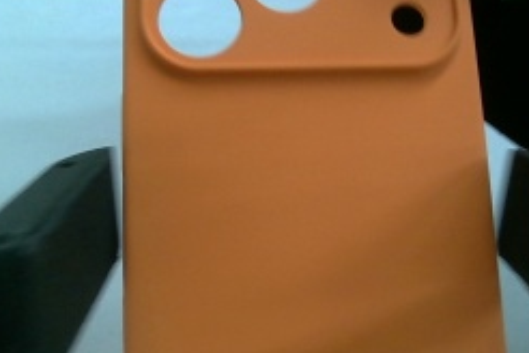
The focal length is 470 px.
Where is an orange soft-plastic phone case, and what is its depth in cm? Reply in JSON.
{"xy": [312, 298], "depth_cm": 9.1}
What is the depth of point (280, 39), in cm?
9.5
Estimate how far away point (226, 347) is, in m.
0.091
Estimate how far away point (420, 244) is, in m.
0.095
